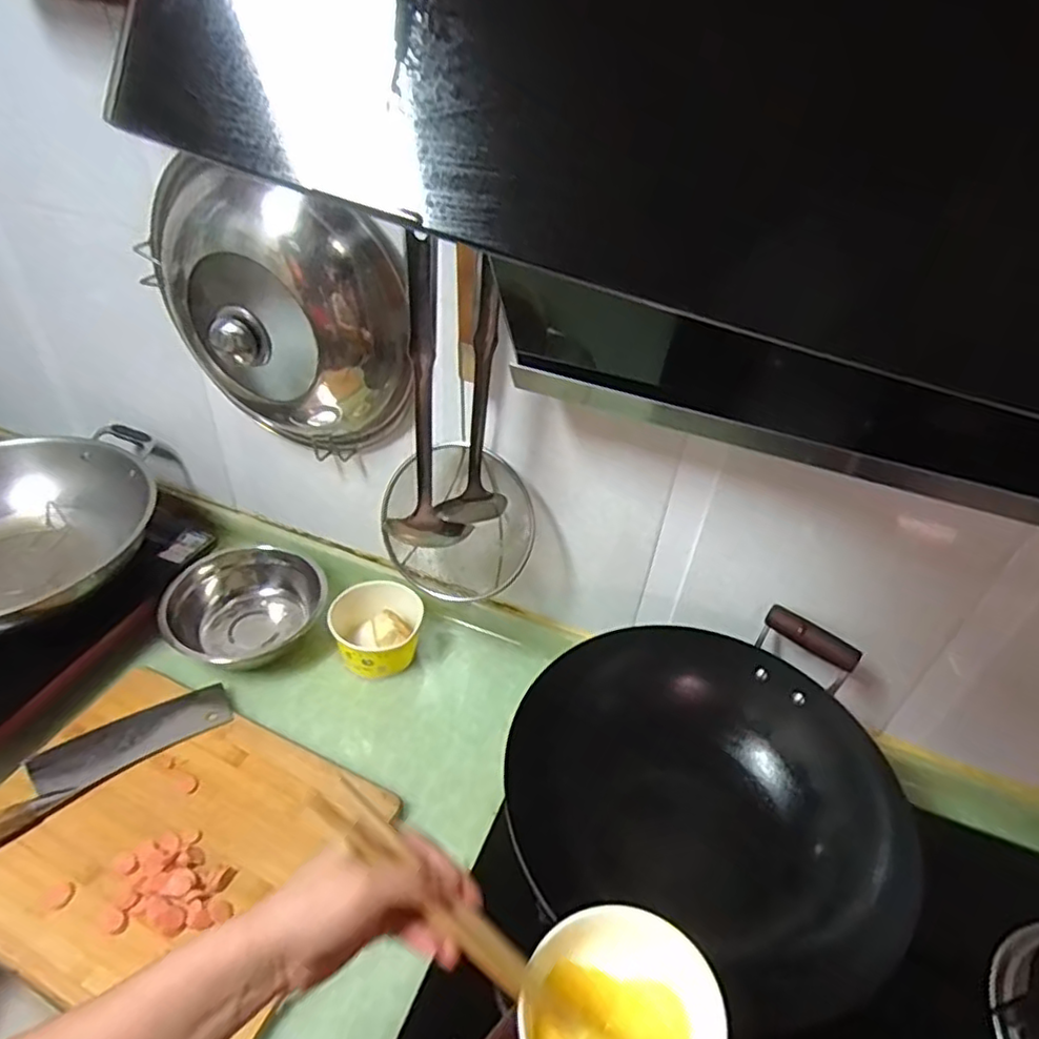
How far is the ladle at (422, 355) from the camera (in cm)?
60.3
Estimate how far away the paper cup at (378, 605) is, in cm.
85.4
